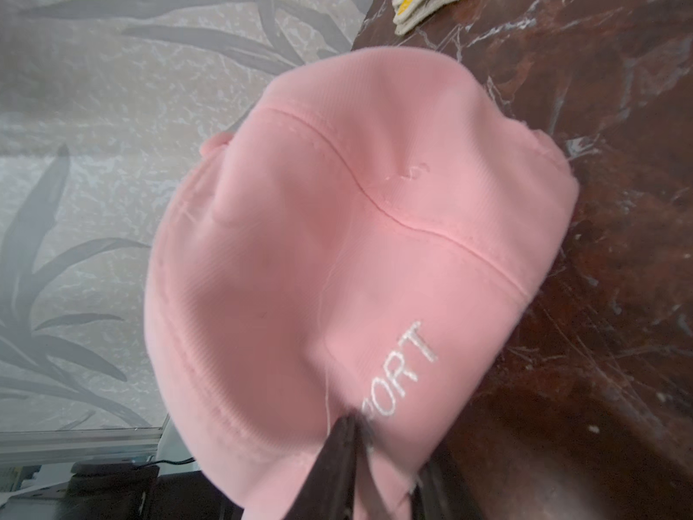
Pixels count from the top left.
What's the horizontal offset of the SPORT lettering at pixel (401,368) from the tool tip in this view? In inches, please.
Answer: right by 0.2 inches
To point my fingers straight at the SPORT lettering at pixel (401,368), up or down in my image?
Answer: up
